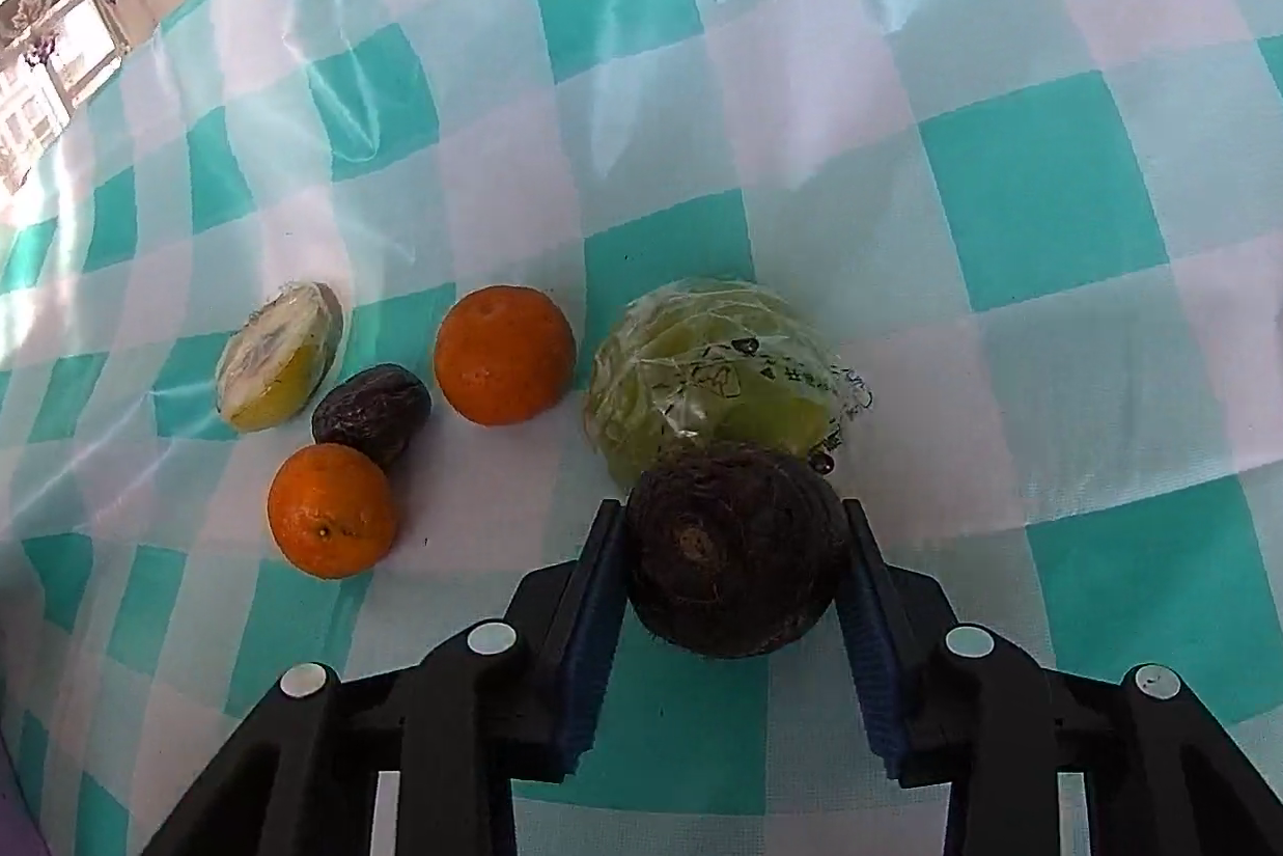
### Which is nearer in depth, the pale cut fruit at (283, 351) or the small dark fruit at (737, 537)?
small dark fruit

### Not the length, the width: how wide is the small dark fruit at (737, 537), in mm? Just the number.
37

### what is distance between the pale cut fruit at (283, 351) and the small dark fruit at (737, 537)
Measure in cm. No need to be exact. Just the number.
20

